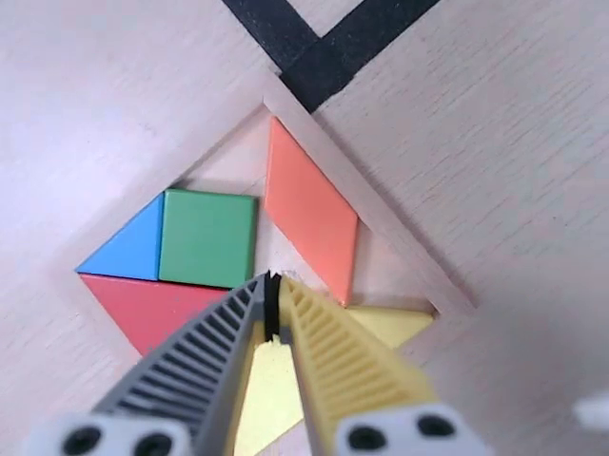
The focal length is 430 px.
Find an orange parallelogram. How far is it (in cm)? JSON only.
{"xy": [309, 223], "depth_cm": 16.2}
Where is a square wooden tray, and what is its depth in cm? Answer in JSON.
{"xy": [419, 261], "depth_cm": 16.3}
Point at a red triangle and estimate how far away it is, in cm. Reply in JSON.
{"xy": [151, 309], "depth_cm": 17.1}
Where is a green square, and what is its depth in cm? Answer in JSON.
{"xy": [209, 237], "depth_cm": 16.6}
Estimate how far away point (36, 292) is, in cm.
18.5
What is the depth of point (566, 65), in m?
0.154
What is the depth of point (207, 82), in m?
0.170
